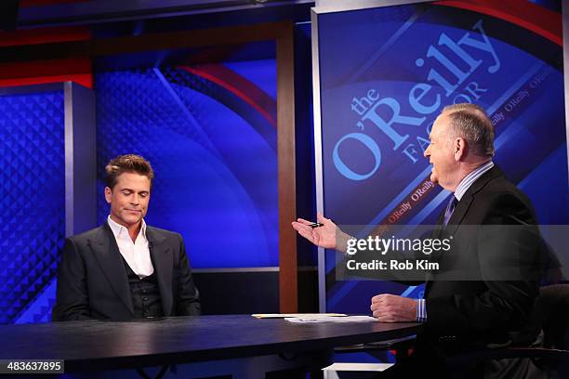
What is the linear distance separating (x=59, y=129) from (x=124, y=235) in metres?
1.18

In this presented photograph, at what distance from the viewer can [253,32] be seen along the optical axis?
4020 millimetres

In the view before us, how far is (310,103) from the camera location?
14.0 feet

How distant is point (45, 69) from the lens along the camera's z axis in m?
4.68

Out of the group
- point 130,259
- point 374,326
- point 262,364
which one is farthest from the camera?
point 130,259

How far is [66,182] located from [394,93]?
71.9 inches

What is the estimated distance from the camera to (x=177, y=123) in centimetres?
441

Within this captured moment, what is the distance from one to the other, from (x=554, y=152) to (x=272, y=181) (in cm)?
153

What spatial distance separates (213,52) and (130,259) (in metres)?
1.42

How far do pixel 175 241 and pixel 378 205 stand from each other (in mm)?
1009

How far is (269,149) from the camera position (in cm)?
434

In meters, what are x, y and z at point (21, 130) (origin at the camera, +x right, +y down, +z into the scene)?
(-1.47, -0.33, 4.32)

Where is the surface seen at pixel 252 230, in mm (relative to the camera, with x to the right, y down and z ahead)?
(-180, 232, 4332)

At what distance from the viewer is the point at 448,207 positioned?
8.39 feet

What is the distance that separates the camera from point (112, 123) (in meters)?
4.48

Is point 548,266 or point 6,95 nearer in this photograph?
point 548,266

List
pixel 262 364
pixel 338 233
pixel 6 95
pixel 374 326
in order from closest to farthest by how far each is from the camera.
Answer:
pixel 262 364 < pixel 374 326 < pixel 338 233 < pixel 6 95

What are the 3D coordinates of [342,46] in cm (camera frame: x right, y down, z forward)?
(29, -71, 384)

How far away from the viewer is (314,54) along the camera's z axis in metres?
3.87

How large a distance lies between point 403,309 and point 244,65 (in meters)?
2.44

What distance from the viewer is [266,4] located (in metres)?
4.07

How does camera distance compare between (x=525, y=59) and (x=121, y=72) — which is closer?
(x=525, y=59)

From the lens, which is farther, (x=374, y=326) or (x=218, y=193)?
(x=218, y=193)
